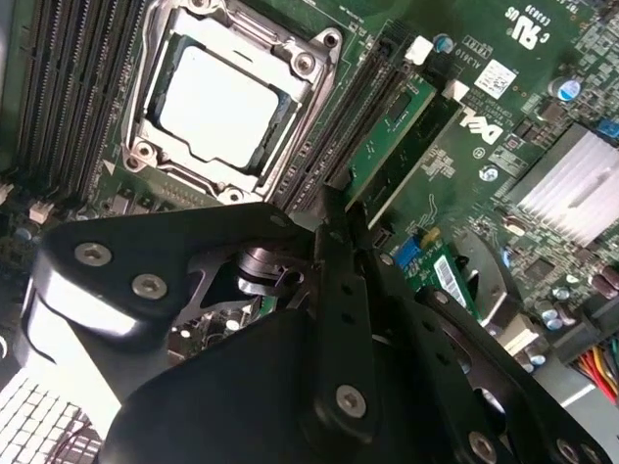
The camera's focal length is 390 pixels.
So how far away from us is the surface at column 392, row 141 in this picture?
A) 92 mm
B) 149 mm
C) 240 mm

B)

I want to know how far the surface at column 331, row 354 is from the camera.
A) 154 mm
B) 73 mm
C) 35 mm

B)

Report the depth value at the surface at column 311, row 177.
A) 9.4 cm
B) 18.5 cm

B)

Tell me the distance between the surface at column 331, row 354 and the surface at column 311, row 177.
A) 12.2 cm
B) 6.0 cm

A)

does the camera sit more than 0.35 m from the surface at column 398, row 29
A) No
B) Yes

A)

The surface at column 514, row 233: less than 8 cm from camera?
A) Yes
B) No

B)

